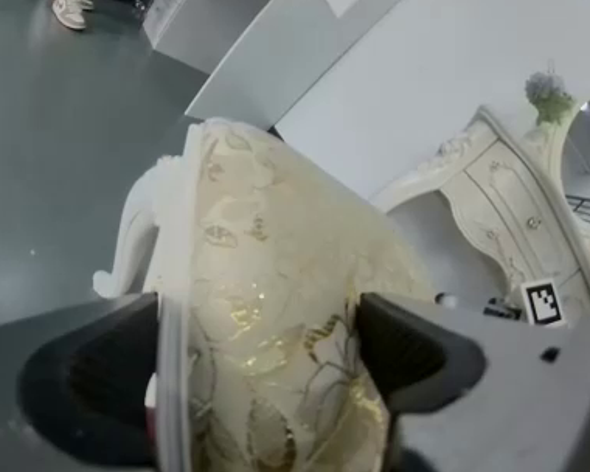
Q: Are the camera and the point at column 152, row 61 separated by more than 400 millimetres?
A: Yes
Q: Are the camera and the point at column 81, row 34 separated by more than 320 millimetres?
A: Yes
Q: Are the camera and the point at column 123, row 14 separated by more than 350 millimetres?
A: Yes
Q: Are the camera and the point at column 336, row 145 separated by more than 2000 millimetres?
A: No
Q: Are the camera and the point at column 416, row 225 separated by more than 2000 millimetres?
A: No
